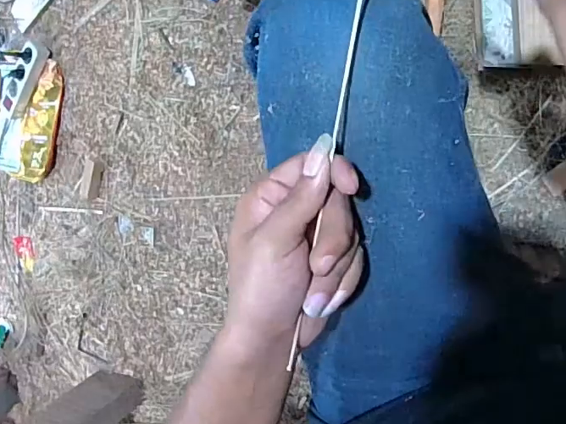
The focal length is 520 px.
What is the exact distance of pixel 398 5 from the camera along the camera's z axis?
0.994ft

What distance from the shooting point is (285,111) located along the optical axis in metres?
0.329

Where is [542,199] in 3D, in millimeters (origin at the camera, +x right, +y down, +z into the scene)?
(391, -17, 720)

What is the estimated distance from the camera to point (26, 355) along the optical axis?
46.74 inches

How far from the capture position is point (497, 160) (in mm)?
735

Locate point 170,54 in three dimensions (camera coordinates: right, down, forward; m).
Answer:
(-0.206, -0.284, 0.904)

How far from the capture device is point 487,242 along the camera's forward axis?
0.402 metres

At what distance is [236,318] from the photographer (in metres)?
0.307

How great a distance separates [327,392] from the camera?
1.496 ft

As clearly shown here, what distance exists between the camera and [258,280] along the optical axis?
0.952 ft

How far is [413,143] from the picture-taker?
1.045ft

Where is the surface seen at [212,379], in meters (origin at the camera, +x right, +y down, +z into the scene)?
(-0.046, 0.111, 0.330)

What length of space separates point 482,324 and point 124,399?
0.764 meters
